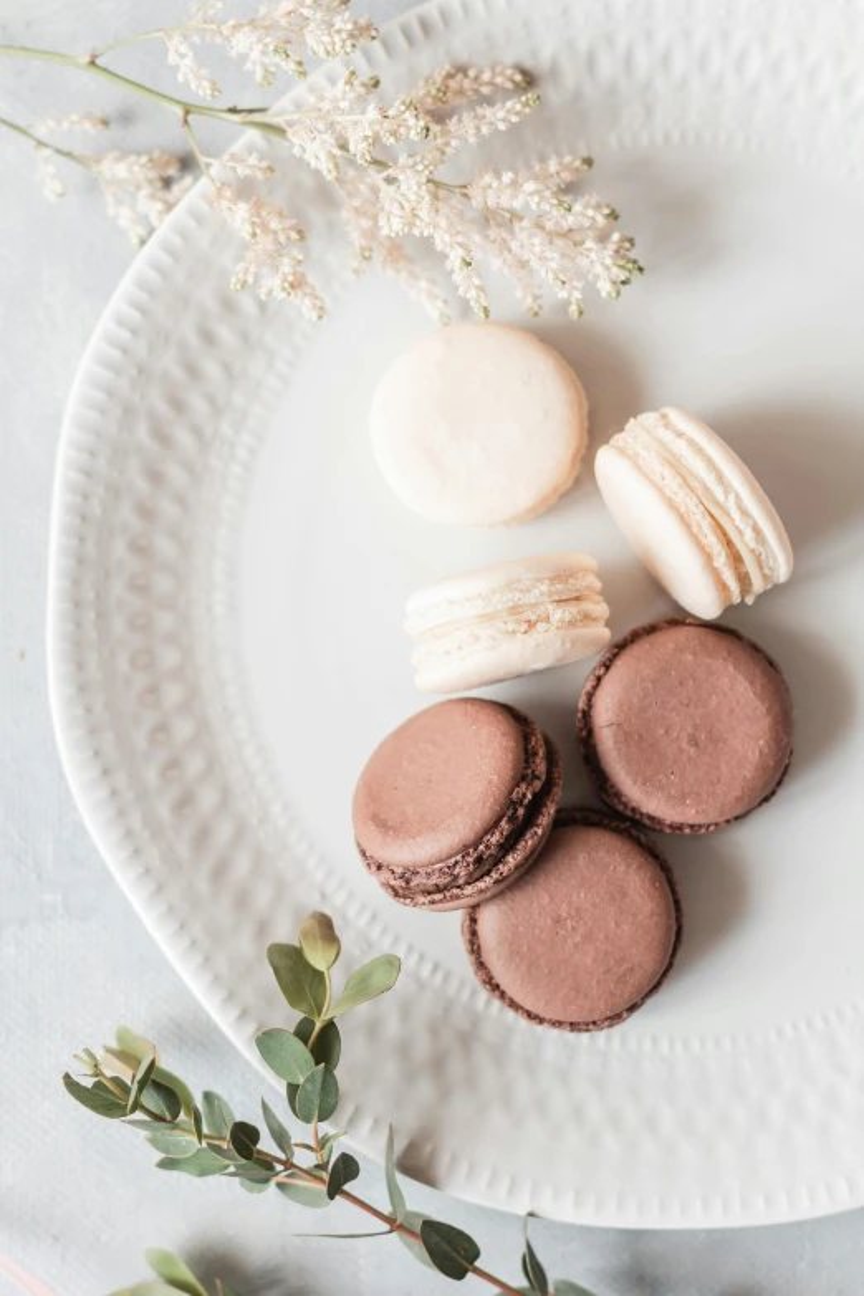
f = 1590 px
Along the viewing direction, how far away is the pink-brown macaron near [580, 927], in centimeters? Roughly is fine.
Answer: 33cm
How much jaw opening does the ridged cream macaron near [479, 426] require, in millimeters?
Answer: 45mm
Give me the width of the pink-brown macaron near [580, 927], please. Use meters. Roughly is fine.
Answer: 0.05m
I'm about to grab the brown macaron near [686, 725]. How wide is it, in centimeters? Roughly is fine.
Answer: 5cm
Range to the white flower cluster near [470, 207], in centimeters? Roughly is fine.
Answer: 33cm
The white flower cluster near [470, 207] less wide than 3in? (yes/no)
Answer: yes
